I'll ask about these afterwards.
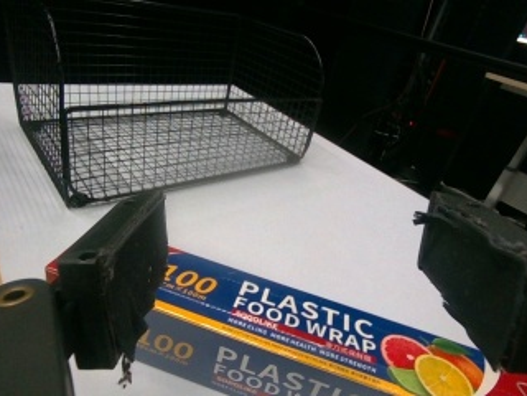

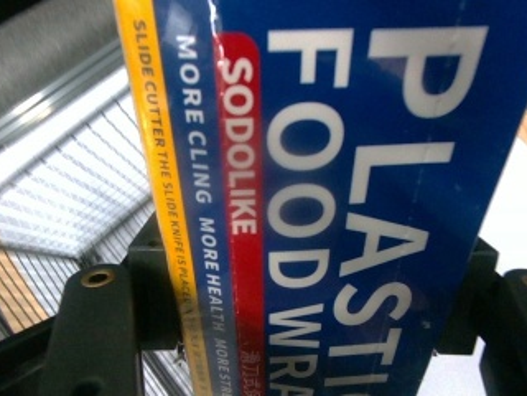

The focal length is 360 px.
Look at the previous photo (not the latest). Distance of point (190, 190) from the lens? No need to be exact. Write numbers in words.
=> Forty centimetres.
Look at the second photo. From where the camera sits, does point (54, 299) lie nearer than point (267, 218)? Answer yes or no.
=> No.
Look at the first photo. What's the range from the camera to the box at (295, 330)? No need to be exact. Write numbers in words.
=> Twenty centimetres.
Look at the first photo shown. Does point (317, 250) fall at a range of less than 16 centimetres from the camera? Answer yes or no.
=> No.
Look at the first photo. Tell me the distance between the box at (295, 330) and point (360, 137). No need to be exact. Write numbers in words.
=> Two hundred ten centimetres.
